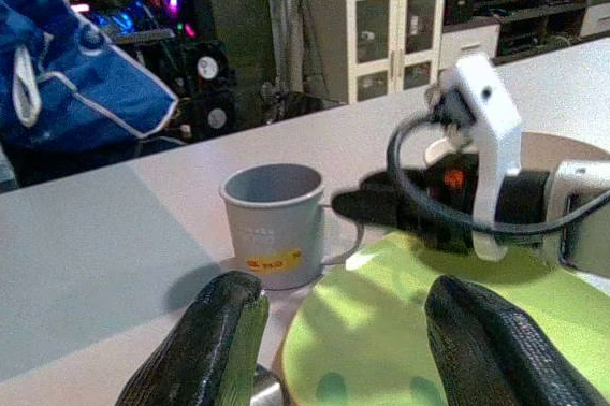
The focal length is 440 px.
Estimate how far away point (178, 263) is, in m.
0.390
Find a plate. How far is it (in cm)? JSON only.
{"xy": [362, 377], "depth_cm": 25.6}
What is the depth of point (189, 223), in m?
0.453
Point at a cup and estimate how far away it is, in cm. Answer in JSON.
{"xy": [276, 213], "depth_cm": 30.6}
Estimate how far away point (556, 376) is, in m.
0.063
